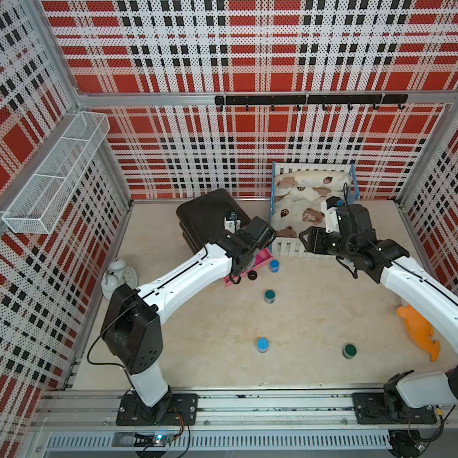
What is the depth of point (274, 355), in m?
0.847
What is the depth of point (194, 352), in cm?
84.6
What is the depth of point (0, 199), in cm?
64.5
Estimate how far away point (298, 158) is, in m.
1.143
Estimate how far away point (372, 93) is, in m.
0.920
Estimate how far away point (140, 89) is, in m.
0.908
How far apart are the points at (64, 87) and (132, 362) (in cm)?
84.2
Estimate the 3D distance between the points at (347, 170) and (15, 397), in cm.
115.4
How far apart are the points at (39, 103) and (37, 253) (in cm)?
40.0
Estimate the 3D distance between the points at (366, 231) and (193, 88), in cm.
68.3
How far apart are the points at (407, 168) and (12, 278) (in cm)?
131.2
